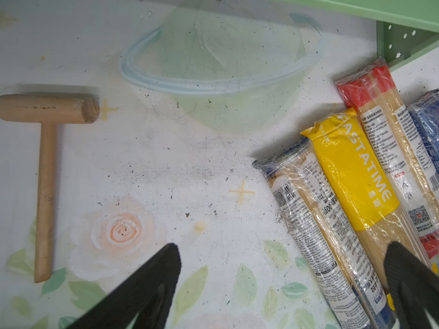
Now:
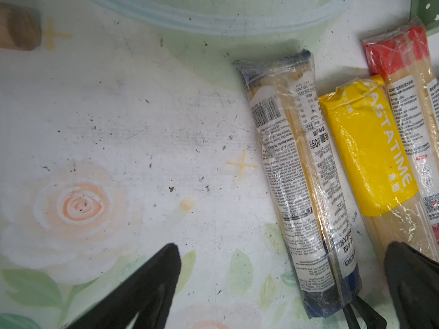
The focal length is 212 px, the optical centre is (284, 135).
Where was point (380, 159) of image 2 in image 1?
[358, 179]
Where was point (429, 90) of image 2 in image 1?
[397, 116]
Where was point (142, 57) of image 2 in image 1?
[164, 117]
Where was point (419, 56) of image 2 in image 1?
[384, 89]
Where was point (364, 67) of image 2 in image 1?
[340, 102]
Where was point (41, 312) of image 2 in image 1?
hidden
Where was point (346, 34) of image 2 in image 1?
[322, 78]
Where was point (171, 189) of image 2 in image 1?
[187, 215]
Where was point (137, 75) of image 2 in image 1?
[161, 130]
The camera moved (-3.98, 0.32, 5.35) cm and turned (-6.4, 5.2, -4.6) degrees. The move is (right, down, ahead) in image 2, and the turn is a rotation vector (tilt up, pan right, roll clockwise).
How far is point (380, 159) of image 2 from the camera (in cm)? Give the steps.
Same point in image 1: (358, 179)
Lens distortion: small
Corrected for the turn = (358, 179) rotated by (6.4, -5.2, 4.6) degrees = (333, 159)
Disparity in x = 333 - 380 = -47 px
Pixels from centre = 333 - 284 = 49 px
Depth = (focal length · move right - pixels from centre · move ahead) / disparity = (212 · (-3.98) - 49 · 5.35) / (-47) = (-843.76 - 262.15) / (-47) = -1105.91 / (-47) = 23.5 cm
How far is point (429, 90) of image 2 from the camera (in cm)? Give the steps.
Same point in image 1: (397, 116)
Lens distortion: small
Corrected for the turn = (397, 116) rotated by (6.4, -5.2, 4.6) degrees = (377, 101)
Disparity in x = 377 - 429 = -52 px
Pixels from centre = 377 - 284 = 93 px
Depth = (focal length · move right - pixels from centre · move ahead) / disparity = (212 · (-3.98) - 93 · 5.35) / (-52) = (-843.76 - 497.55) / (-52) = -1341.31 / (-52) = 25.8 cm
